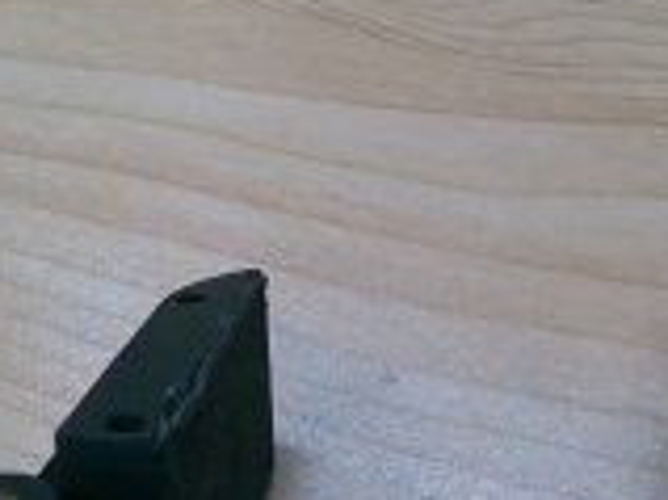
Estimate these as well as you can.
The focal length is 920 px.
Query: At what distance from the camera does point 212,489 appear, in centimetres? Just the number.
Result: 7.6
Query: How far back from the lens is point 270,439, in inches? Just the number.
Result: 4.2
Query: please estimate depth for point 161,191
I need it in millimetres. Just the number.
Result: 137
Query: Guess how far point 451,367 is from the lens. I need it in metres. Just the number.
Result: 0.115
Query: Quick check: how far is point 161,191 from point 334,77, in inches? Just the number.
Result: 1.4
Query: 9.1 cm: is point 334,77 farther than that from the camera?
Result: Yes.
